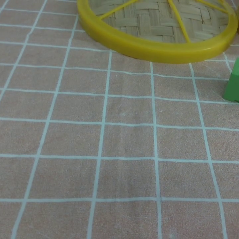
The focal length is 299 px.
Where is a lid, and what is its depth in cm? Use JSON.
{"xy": [159, 53], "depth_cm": 33.7}
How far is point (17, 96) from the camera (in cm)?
27.6
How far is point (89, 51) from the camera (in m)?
0.341
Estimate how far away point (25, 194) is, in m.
0.210
